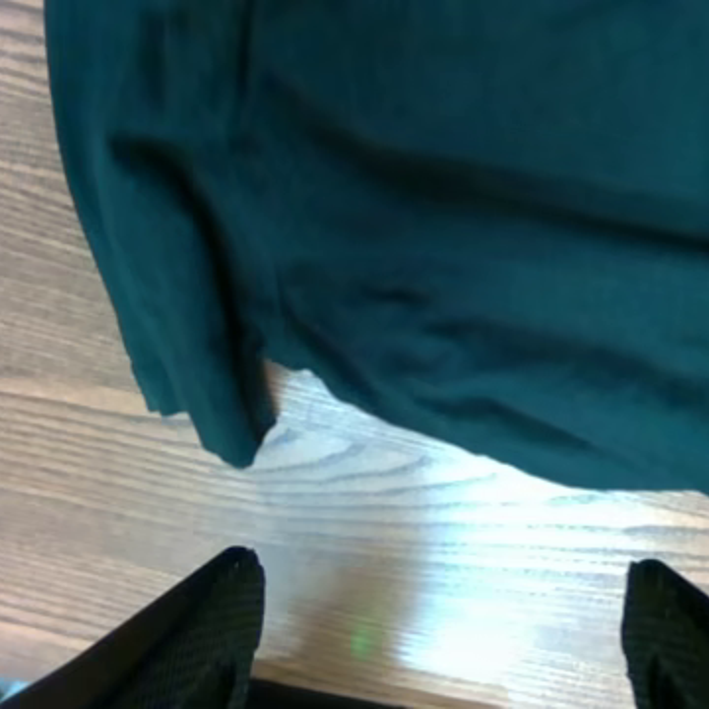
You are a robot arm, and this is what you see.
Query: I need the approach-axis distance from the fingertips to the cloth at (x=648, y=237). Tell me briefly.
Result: About 15.3 cm, forward only.
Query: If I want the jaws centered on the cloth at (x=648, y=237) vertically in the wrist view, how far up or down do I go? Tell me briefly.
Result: Go 1.0 cm up.
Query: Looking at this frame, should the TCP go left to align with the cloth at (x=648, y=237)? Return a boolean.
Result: False
